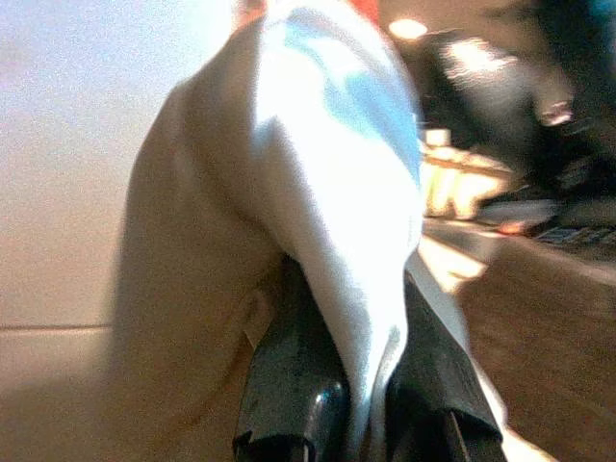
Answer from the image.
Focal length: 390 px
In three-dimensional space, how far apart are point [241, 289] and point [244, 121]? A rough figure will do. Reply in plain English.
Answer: Around 4 cm.
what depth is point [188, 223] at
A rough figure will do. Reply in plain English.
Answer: The camera is 9 cm from point [188, 223].
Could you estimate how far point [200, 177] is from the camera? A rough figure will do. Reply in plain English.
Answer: The camera is 8 cm from point [200, 177].
